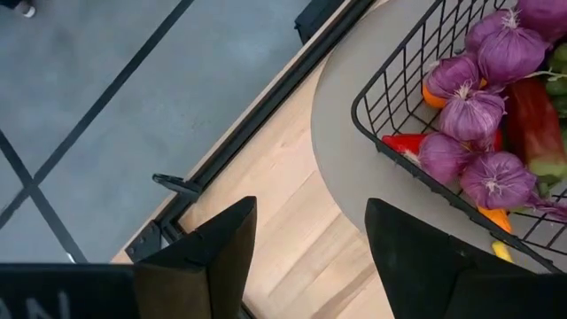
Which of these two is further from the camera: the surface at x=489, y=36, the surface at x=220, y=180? The surface at x=220, y=180.
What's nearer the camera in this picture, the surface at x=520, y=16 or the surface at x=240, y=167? The surface at x=520, y=16.
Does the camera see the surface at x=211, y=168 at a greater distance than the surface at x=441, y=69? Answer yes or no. Yes.
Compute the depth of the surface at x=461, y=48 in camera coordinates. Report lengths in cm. 36.9 cm.
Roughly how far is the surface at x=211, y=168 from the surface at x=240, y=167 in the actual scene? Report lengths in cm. 4.5 cm.
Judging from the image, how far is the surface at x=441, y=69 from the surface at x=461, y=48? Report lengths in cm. 10.9 cm.
